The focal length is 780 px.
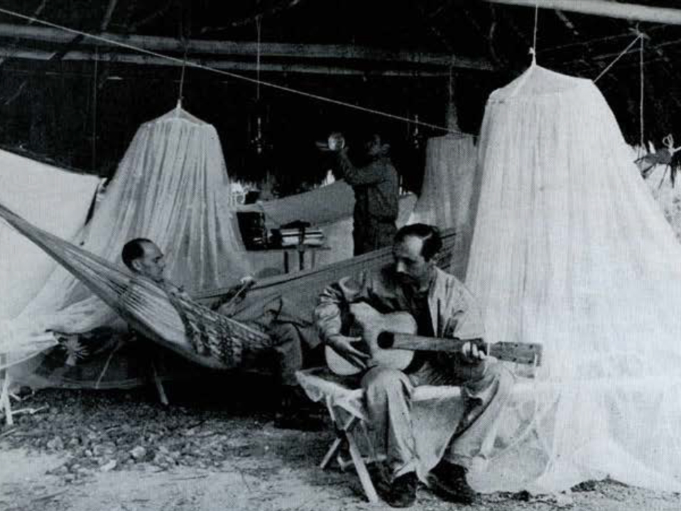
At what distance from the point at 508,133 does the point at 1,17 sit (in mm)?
3106

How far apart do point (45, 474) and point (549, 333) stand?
224 centimetres

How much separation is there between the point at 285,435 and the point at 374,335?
1120 mm

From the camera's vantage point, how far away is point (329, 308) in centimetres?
324

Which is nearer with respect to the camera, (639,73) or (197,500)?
(197,500)

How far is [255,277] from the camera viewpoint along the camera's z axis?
206 inches

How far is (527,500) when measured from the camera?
301 centimetres

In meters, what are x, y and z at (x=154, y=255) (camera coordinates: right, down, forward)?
(-1.02, 0.00, 4.29)

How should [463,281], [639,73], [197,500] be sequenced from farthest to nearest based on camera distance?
[639,73] > [463,281] > [197,500]

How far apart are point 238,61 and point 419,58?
4.57 ft

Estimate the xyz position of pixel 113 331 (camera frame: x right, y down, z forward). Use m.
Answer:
(-1.27, 0.42, 4.37)

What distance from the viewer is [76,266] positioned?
3.67 m

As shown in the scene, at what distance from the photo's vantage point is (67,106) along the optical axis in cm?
692

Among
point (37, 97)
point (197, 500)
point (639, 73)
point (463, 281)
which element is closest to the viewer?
point (197, 500)

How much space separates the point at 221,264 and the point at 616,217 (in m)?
2.56

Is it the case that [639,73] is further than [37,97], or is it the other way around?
[37,97]

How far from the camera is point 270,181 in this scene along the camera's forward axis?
8301 millimetres

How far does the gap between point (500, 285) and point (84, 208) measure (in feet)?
9.52

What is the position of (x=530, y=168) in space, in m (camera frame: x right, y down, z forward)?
(0.83, -0.38, 3.43)

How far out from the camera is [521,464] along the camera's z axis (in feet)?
10.3

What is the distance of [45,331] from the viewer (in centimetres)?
423

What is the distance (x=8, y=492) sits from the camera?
318 cm
